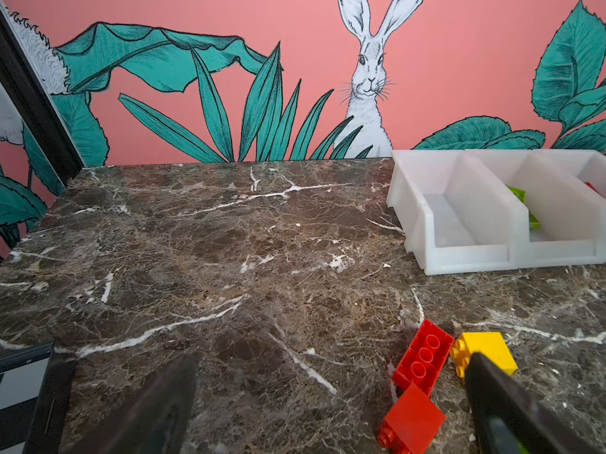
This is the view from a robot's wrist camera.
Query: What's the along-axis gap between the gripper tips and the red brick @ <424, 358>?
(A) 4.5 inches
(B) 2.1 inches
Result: A
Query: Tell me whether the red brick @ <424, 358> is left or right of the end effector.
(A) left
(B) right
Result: B
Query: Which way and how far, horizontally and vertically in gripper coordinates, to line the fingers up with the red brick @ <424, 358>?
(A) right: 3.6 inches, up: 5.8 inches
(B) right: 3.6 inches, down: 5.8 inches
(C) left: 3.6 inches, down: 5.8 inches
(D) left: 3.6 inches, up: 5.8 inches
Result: B
